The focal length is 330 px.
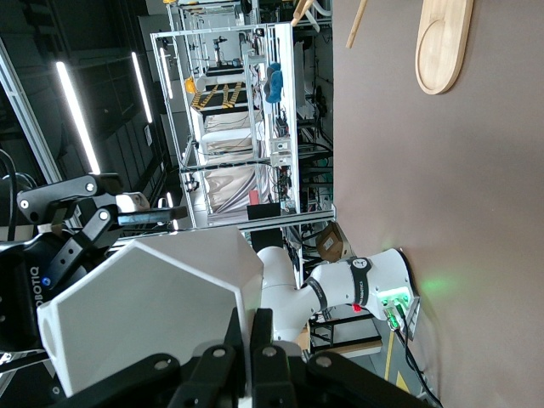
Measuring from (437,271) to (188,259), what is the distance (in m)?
0.730

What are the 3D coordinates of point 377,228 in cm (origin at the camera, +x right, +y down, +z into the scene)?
(33.7, 7.4, 107.0)

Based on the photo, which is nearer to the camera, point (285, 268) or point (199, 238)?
point (199, 238)

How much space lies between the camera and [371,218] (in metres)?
1.121

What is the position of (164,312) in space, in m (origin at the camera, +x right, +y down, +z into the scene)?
(-0.062, 0.060, 0.184)

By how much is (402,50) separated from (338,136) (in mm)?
622

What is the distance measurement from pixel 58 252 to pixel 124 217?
6.5 cm

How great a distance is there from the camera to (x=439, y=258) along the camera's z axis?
0.724 m

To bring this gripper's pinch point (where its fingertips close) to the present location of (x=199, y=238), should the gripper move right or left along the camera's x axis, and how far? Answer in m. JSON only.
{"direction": "left", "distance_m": 0.028}

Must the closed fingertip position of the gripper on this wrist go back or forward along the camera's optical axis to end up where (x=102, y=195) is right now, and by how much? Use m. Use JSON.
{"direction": "forward", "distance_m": 0.100}

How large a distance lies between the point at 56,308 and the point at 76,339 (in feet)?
0.059

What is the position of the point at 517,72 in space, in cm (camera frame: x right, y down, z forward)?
(34.4, -18.8, 46.2)

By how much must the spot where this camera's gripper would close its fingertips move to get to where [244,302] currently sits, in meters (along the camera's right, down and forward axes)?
(-0.001, -0.020, -0.029)

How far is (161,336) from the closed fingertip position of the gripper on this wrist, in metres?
0.056

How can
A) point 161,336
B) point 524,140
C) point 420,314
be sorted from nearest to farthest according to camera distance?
point 161,336 → point 524,140 → point 420,314

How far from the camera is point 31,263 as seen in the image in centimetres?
26.1

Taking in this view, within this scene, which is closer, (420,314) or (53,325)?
(53,325)

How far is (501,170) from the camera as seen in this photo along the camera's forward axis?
0.513m

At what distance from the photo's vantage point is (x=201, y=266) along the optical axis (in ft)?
0.469

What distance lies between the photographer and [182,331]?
18.8 cm

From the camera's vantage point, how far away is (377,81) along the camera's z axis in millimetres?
930

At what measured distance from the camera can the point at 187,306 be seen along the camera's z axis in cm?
19.2

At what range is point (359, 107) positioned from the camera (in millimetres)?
1103

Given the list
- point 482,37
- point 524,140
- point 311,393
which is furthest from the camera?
point 482,37

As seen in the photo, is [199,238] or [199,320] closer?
[199,238]

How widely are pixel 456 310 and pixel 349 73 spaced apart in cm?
84.3

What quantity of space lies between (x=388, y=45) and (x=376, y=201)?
0.455 metres
